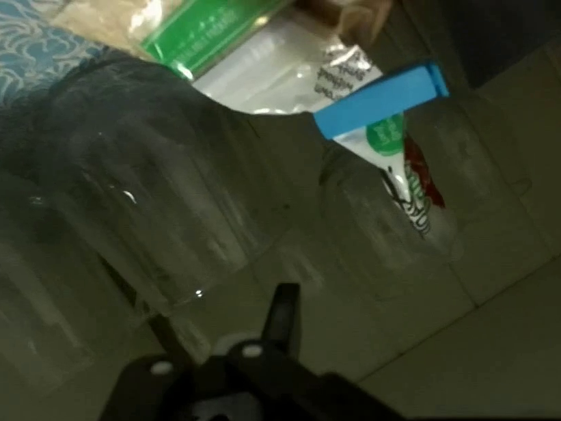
Let me know whether the blue clip near [405, 89] exceeds 2.5 cm in width. Return JSON.
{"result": false}

If you measured the blue clip near [405, 89] with a tape, what would you get along its longest side? Report lengths in centimeters. Roughly is fine. Return JSON.
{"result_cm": 5}

How far off is the blue clip near [405, 89] from whoever took this picture? Report lengths in centimeters. Roughly is fine. Return JSON.
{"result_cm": 20}

